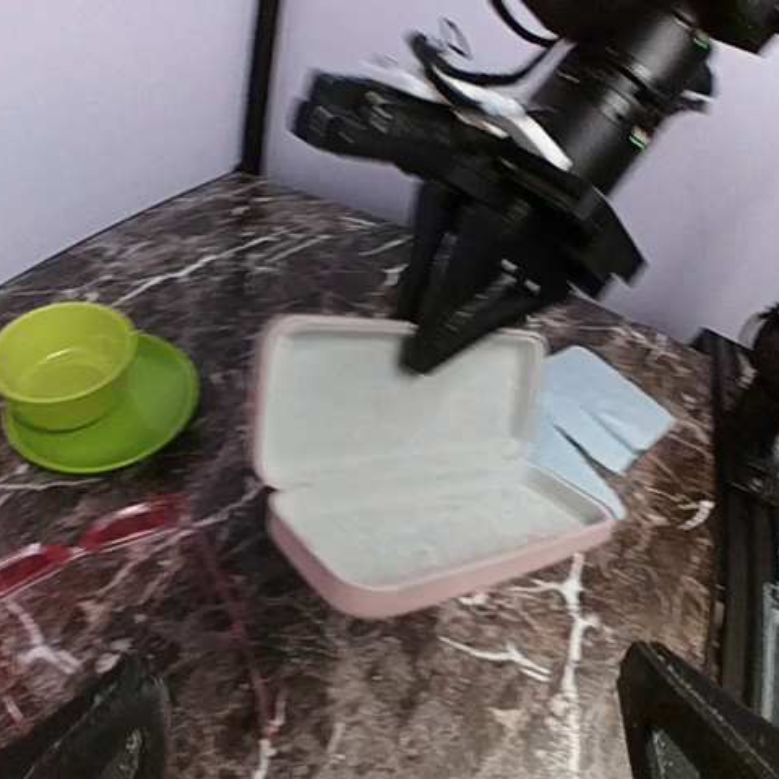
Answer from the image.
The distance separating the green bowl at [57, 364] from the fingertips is 39.9 cm.
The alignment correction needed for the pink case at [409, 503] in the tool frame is 0.8 cm to the right and 5.6 cm down.
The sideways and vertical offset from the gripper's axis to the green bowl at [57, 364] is 26.0 cm to the left and 5.0 cm down.
